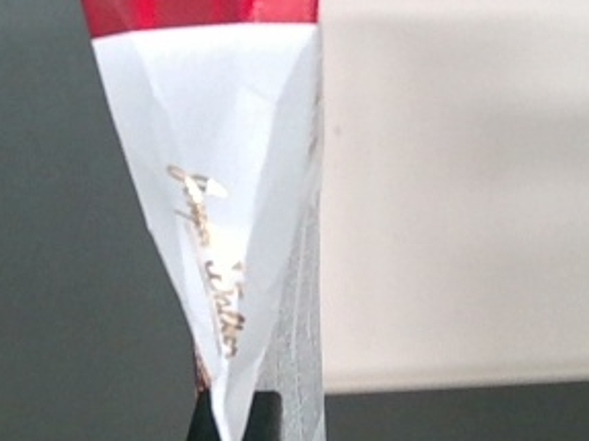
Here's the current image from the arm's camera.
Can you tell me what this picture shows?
A red and white package with shiny gold script hangs between dark gripper tips, beside a pale cream surface on a dark grey background.
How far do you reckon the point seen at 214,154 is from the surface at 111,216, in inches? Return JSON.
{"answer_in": 11.1}
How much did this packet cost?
The photo can't tell me that.
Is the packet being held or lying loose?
It appears to be held, pinched between the dark gripper tips.
